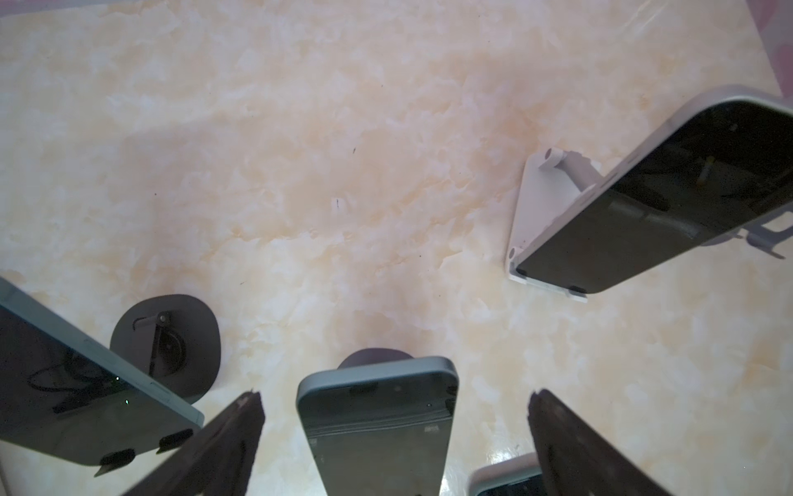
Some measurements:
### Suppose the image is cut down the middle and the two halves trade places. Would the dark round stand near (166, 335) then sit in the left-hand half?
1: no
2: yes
1

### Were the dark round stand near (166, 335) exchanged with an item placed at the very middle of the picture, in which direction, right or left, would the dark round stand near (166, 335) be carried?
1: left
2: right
2

